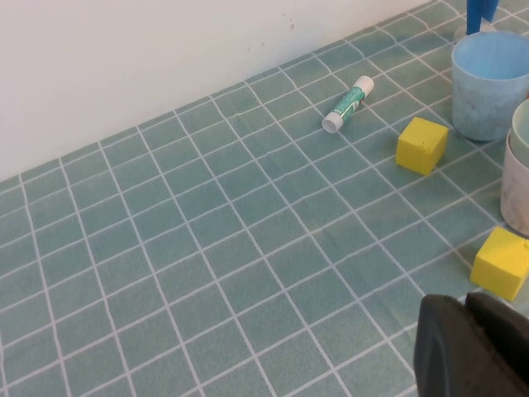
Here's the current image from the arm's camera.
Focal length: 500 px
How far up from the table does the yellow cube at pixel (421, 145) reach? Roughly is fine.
Its top is 0.04 m up.
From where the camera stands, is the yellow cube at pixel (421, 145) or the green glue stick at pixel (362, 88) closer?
the yellow cube
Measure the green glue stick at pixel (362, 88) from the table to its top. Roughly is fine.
Its top is 0.02 m up.
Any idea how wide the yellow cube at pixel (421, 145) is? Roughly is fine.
My estimate is 0.05 m.
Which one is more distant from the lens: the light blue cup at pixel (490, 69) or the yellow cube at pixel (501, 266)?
The light blue cup is farther.
